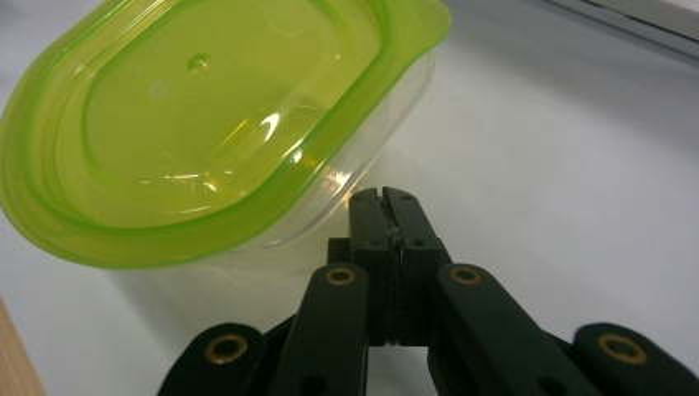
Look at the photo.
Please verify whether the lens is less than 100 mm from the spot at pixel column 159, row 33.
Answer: Nope.
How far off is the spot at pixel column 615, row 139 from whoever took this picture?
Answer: I'd say 130 mm.
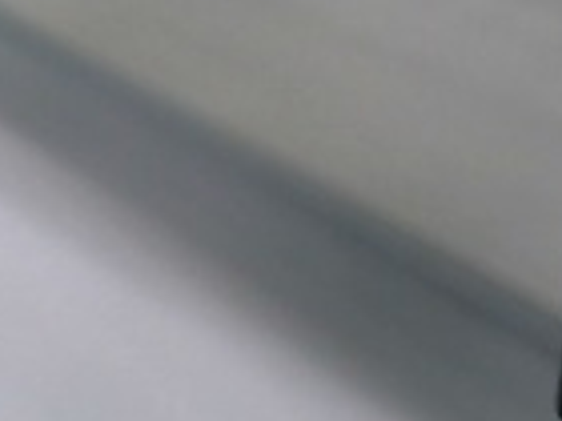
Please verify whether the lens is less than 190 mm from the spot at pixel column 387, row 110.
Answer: Nope.
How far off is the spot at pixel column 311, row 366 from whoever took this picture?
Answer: I'd say 255 mm.
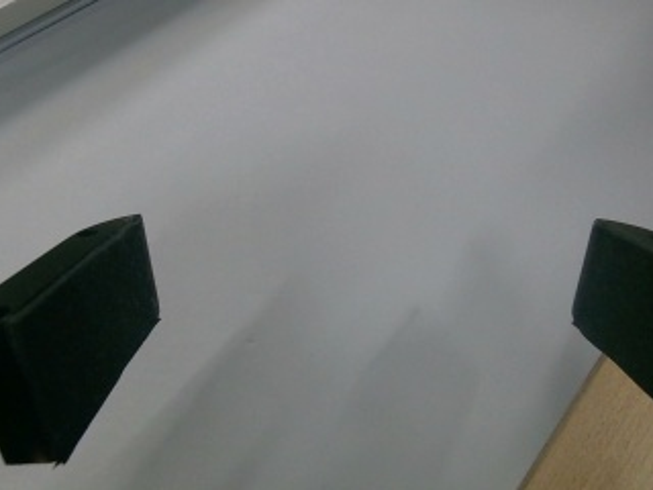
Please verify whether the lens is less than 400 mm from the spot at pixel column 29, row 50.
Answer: Yep.
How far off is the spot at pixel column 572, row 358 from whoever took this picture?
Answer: I'd say 118 mm.
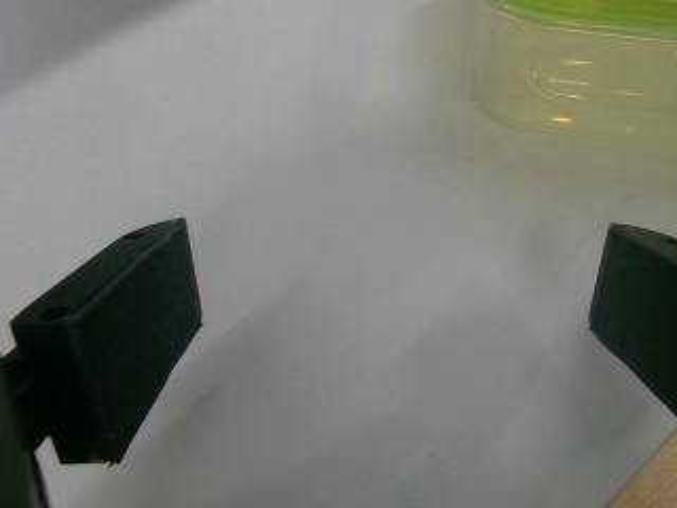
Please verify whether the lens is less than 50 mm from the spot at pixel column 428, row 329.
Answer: Nope.
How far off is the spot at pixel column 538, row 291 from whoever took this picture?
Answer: I'd say 115 mm.
